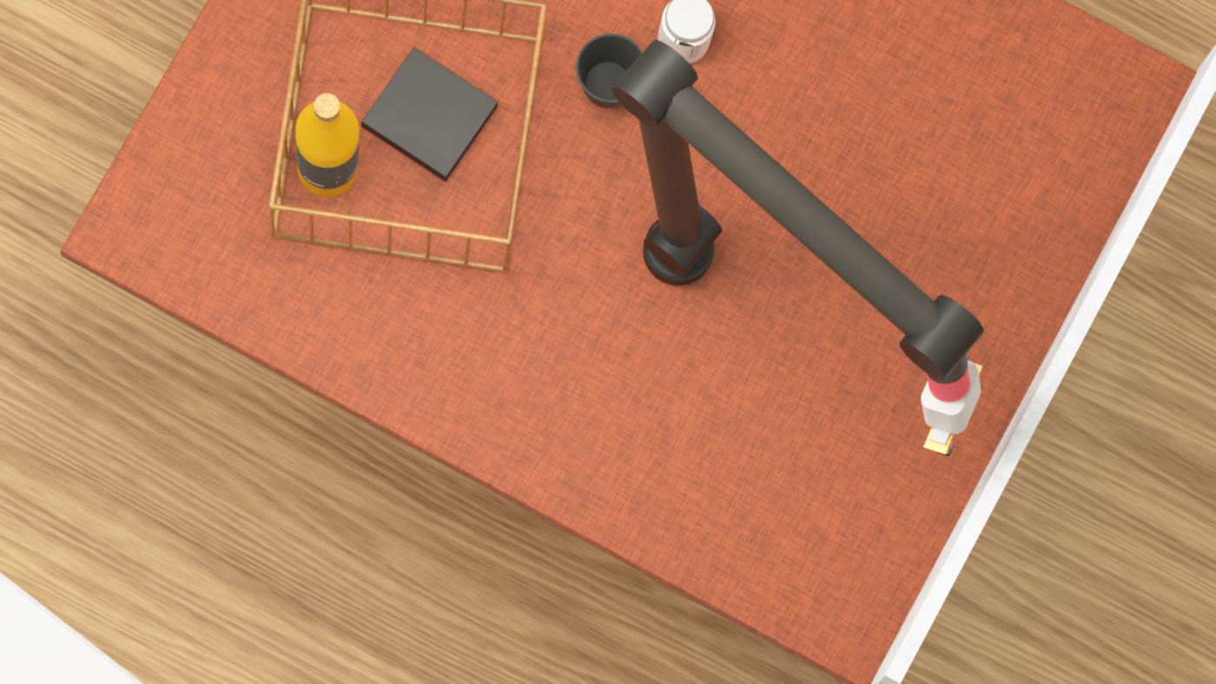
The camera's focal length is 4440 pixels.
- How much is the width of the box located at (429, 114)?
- Approx. 0.13 metres
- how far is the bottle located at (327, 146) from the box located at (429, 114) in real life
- Approx. 0.24 metres
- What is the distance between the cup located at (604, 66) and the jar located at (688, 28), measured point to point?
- Approx. 0.14 metres
